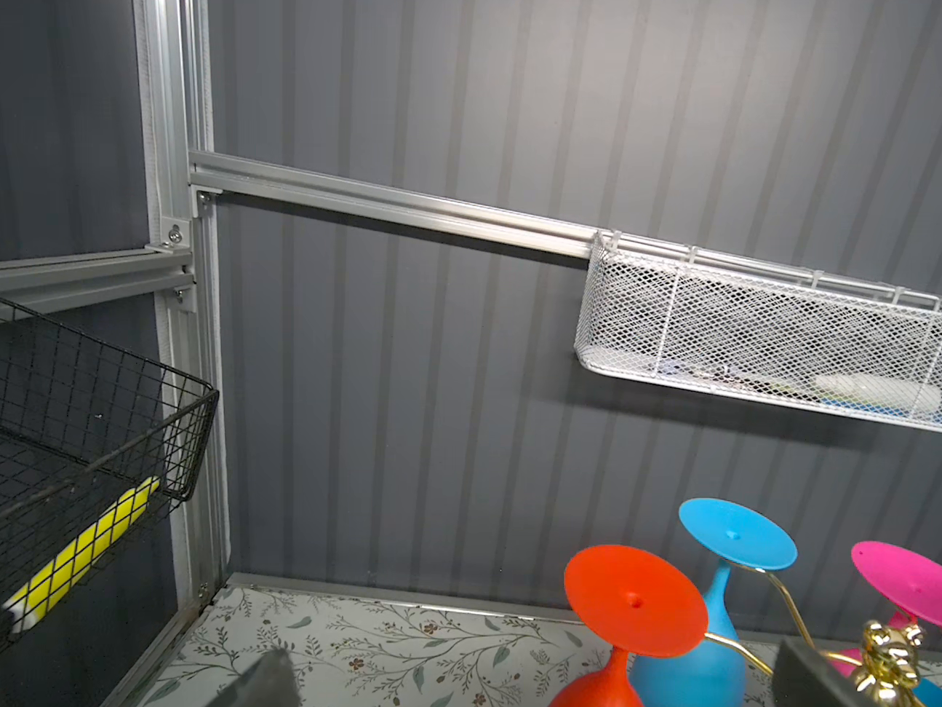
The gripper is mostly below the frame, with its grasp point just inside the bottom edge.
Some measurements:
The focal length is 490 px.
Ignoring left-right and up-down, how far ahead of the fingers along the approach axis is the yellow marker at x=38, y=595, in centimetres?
11.2

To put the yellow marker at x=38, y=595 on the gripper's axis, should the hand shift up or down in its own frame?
down

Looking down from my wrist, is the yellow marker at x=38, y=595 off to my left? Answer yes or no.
Yes.

